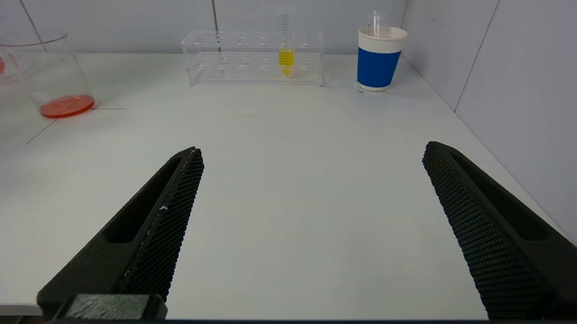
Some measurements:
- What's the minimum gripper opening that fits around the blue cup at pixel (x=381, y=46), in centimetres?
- 6.3 cm.
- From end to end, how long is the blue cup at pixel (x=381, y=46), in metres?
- 0.107 m.
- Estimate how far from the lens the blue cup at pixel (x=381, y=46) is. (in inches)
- 17.7 in.
